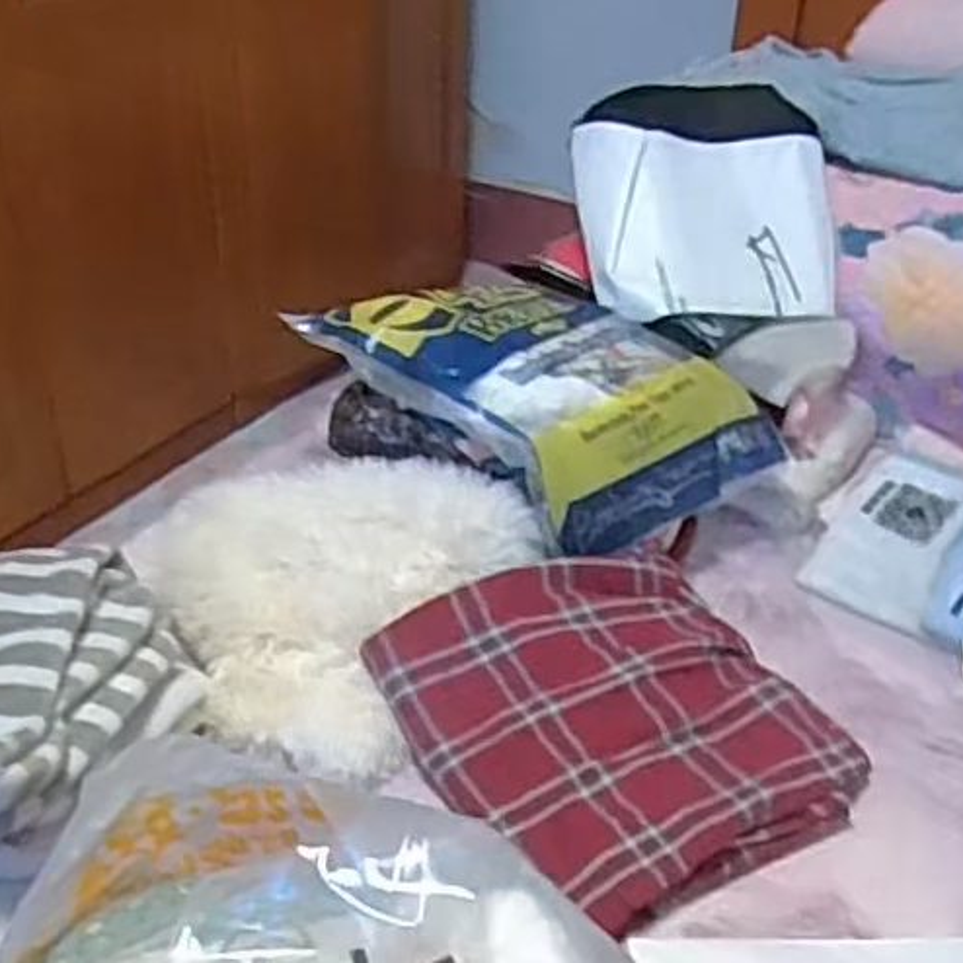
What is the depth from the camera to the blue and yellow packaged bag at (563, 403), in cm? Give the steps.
Edge pixels: (284, 314), (782, 457)
Actual size parallel to the image plane ≈ 45.5 cm
Size in the image = √((782 − 284)² + (457 − 314)²) = 518 px
Focal length ≈ 1170 px
Depth = focal length × actual size ÷ size in the image = 1170 × 45.5 ÷ 518 = 102.8 cm
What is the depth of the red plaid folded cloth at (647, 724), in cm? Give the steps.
Edge pixels: (455, 589), (751, 872)
Actual size parallel to the image plane ≈ 29.1 cm
Size in the image = √((751 − 455)² + (872 − 589)²) = 410 px
Depth = focal length × actual size ÷ size in the image = 1170 × 29.1 ÷ 410 = 83.0 cm
